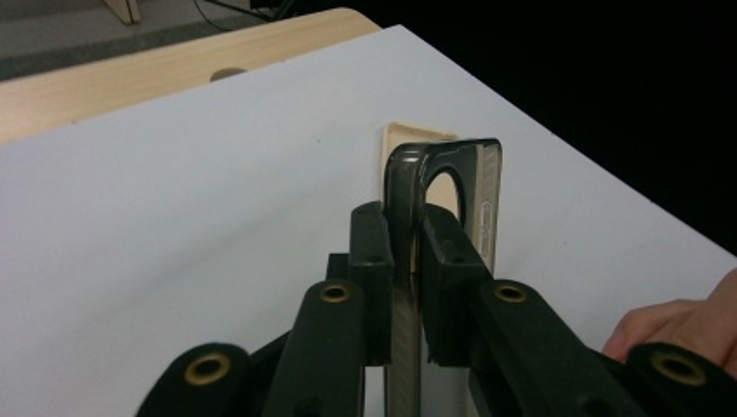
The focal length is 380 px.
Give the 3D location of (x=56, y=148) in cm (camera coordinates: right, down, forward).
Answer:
(-23.3, -4.5, 27.9)

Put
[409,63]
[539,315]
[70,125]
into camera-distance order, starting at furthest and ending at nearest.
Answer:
[409,63] → [70,125] → [539,315]

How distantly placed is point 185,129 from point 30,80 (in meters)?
0.160

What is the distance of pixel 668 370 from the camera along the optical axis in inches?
2.23

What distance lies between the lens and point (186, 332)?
8.81 inches

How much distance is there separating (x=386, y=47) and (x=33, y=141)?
0.366 meters

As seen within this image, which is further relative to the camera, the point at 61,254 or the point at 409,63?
the point at 409,63

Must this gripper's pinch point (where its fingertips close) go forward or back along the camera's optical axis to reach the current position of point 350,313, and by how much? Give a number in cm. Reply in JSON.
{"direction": "back", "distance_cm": 4.8}

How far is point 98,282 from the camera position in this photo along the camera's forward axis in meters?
0.229

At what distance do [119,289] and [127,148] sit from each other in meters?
0.122

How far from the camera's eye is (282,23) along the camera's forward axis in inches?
19.40

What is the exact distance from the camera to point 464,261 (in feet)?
0.257

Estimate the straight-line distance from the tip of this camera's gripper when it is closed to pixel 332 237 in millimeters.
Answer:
179

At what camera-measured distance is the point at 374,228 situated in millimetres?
95

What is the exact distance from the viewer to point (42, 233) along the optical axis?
0.239 m

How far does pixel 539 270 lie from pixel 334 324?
29.5 cm

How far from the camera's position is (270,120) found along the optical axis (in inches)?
13.72

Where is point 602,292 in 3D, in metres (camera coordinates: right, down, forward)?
(0.198, 0.071, 0.317)

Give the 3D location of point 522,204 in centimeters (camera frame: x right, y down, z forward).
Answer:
(14.6, -0.5, 35.6)

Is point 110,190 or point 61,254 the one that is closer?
point 61,254

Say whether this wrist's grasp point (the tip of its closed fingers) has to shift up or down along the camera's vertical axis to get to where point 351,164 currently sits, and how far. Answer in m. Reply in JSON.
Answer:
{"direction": "up", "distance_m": 0.048}

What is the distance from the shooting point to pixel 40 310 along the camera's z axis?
0.698 ft

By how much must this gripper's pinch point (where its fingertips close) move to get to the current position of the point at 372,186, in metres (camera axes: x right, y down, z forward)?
(-0.005, -0.027, 0.215)

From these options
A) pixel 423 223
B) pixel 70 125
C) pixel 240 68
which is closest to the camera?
pixel 423 223

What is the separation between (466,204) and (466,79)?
15.22 inches

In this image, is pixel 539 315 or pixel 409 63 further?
pixel 409 63

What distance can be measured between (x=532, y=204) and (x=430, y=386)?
292mm
